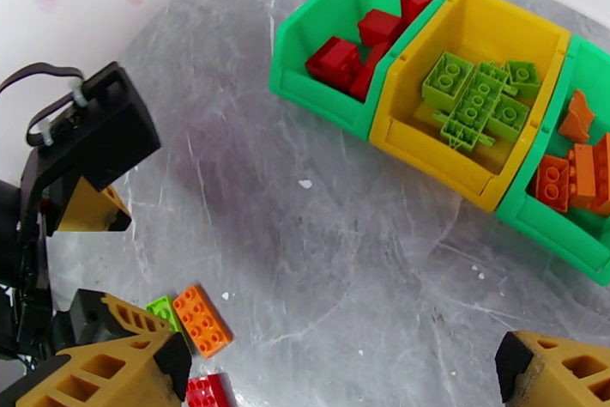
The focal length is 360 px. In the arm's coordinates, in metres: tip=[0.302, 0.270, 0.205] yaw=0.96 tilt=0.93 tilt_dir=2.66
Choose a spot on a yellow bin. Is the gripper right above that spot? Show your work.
Yellow bin: at (434, 152)
Spot straight below the gripper: (385, 344)
Offset right in the image ≈ 0.046 m
Offset up in the image ≈ 0.142 m
Image right, in the arm's axes = (cos(yaw), sin(yaw)) = (cos(0.96), sin(0.96)) = (0.574, 0.819)
Image up, in the arm's axes = (-sin(yaw), cos(yaw)) = (-0.819, 0.574)
Move = offset right × image right + offset up × image up = 0.046 × (0.574, 0.819) + 0.142 × (-0.819, 0.574) = (-0.090, 0.119) m
Target = tip + move = (0.302, 0.270) + (-0.090, 0.119) = (0.212, 0.389) m
Distance to move = √((-0.090)² + 0.119²) = 0.149 m
Lined up (within 0.02 m)? 0.149 ≥ 0.02, so no
